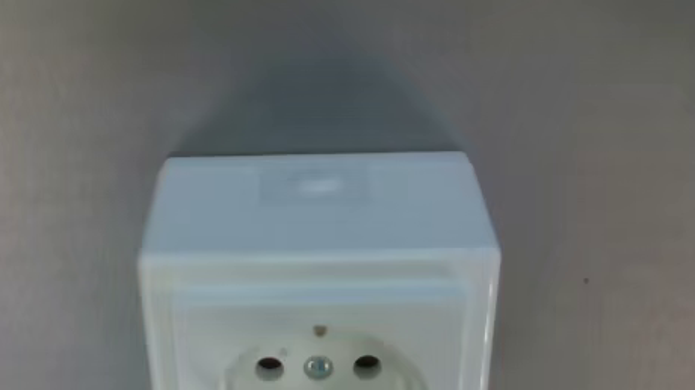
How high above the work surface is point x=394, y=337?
5.0 centimetres
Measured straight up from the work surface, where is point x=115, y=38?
0.0 centimetres
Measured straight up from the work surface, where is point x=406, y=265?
4.7 centimetres
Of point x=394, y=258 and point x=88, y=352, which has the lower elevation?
Point x=88, y=352
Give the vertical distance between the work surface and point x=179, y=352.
5.0 centimetres
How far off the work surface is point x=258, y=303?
5.0 centimetres
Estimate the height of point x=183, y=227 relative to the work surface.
3.6 centimetres
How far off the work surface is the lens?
18.2 centimetres
